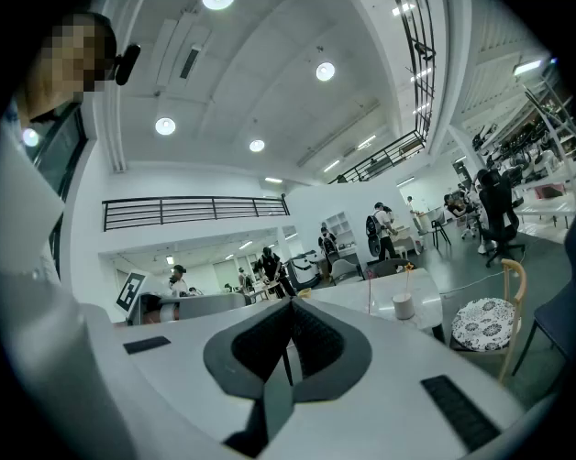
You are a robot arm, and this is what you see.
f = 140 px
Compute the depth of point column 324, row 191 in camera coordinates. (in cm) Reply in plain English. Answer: From the viewpoint of this photo, point column 324, row 191 is 467.9 centimetres away.
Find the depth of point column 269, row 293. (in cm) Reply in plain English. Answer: Along the camera's viewing axis, point column 269, row 293 is 397.4 centimetres out.
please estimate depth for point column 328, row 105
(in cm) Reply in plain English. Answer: Seen from the camera, point column 328, row 105 lies at a depth of 416.4 centimetres.
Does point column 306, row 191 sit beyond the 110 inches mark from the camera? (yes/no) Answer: Yes
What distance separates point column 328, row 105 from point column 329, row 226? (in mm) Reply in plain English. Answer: Straight-line distance, point column 328, row 105 to point column 329, row 226: 4753 millimetres.
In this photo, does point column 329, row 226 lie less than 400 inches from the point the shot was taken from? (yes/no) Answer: Yes
